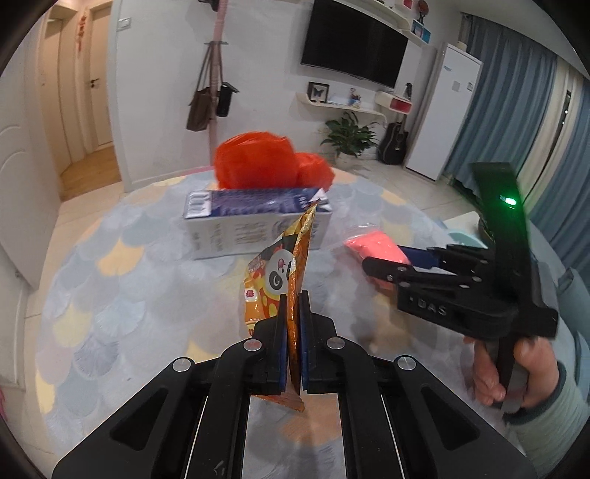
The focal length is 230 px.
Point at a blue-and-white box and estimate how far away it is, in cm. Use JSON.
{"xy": [226, 221], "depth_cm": 18.4}
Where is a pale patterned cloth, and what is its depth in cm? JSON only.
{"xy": [132, 303], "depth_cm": 16.3}
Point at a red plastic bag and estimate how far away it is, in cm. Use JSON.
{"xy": [316, 173], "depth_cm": 21.7}
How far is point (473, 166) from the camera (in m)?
0.093
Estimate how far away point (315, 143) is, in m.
1.915
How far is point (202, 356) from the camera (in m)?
0.152
